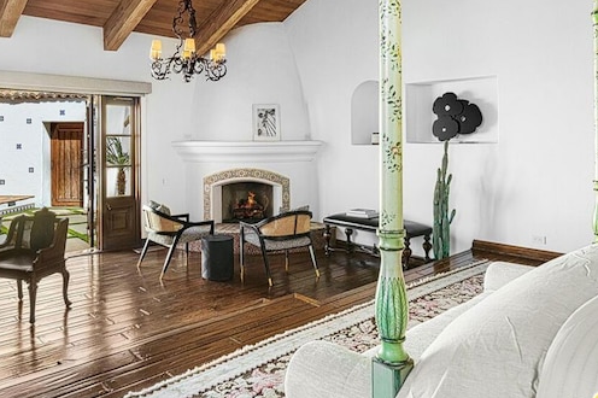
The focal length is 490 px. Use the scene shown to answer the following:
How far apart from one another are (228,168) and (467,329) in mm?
6080

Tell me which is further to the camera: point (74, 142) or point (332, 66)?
point (74, 142)

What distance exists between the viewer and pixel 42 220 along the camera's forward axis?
4.44 meters

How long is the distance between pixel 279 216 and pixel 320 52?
2.86m

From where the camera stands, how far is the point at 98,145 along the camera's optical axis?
6.61 metres

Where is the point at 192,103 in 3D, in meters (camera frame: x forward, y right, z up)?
(7.27, -1.60, 1.44)

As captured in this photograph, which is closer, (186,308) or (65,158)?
(186,308)

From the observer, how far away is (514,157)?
5005 millimetres

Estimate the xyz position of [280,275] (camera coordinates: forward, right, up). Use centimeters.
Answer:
(548, -21, -85)

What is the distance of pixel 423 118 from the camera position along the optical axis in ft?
19.9

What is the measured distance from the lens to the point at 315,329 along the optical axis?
3.03 metres

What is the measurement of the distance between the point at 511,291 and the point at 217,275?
416cm

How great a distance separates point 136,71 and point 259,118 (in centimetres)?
183

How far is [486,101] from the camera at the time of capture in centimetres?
546

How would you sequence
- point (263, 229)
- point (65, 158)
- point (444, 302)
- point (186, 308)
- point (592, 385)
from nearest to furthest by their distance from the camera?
point (592, 385) → point (444, 302) → point (186, 308) → point (263, 229) → point (65, 158)

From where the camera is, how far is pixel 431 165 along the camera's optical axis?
5.68 m

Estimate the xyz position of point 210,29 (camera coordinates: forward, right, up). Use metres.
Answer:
(6.61, -1.22, 2.33)

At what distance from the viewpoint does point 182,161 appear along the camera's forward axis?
7.31 metres

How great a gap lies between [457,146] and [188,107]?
393cm

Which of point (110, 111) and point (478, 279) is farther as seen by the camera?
point (110, 111)

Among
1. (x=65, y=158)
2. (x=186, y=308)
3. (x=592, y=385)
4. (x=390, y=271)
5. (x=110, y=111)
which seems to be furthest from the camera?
(x=65, y=158)

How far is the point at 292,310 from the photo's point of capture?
338 centimetres

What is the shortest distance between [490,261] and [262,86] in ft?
13.0
